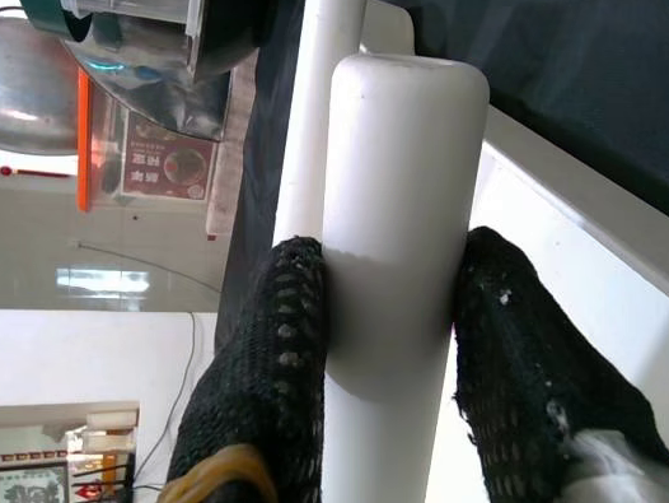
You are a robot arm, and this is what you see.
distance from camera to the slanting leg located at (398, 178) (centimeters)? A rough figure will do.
8 cm.
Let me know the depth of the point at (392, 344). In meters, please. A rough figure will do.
0.09 m.
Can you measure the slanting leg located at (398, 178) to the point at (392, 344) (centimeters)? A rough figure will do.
3 cm.
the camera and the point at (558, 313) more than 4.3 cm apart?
Yes.
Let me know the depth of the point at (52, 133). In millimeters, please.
1069 mm.
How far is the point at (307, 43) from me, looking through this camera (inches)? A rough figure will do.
8 in.
